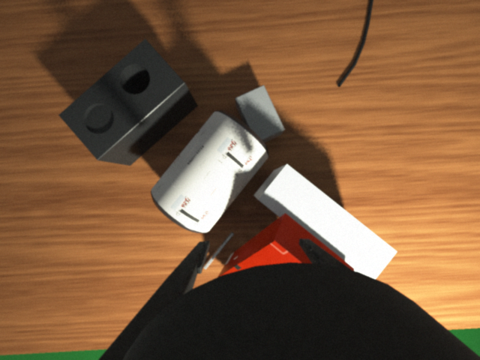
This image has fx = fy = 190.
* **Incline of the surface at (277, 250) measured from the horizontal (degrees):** 43 degrees
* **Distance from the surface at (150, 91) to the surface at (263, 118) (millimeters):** 121 mm
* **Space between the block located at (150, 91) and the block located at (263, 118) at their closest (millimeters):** 49 mm
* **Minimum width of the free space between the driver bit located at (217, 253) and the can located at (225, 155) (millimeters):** 32 mm
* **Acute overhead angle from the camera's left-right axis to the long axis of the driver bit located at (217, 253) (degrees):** 51 degrees
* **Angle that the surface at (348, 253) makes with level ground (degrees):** 0 degrees
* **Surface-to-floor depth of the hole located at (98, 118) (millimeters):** 4 mm
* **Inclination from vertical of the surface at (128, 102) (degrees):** 90 degrees
